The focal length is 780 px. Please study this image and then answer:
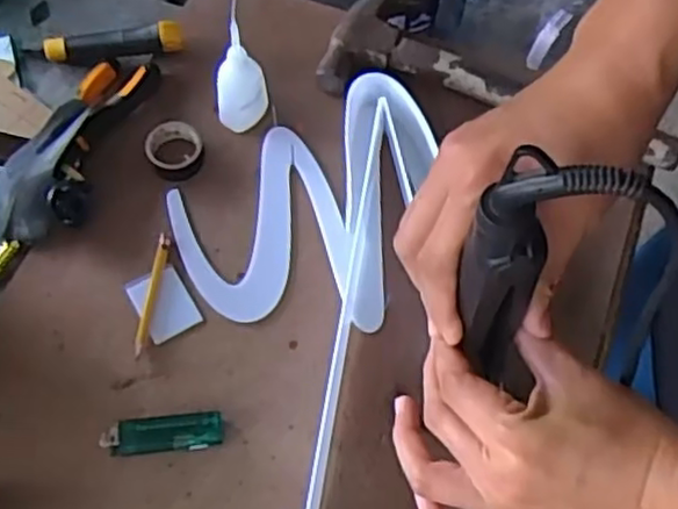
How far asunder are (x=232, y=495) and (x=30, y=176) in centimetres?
28.2

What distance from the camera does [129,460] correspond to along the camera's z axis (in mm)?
524

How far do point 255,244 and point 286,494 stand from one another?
18.6 cm

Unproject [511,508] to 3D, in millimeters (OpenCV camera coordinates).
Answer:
(82, 121, 375)

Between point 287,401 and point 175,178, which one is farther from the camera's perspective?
point 175,178

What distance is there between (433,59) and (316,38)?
10.9cm

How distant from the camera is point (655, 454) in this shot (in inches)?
14.22

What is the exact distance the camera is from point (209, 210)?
0.613 meters

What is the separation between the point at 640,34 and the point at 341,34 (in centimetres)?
33.3

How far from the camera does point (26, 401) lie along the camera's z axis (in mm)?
537

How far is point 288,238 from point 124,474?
0.207m

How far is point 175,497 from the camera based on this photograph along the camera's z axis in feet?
1.685

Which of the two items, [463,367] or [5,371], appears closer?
[463,367]

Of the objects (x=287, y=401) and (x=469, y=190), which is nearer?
(x=469, y=190)

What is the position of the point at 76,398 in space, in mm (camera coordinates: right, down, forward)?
(-183, 100, 539)

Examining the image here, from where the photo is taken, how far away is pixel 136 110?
0.649 m

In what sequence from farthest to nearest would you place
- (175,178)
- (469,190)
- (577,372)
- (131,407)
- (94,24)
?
(94,24) → (175,178) → (131,407) → (577,372) → (469,190)

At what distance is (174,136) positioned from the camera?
0.629m

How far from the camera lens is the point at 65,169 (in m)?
0.600

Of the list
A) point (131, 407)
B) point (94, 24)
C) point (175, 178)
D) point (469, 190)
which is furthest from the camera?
point (94, 24)

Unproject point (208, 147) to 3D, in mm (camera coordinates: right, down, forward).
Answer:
(-107, -88, 636)

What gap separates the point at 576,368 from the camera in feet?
1.298

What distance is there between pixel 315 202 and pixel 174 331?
149 mm
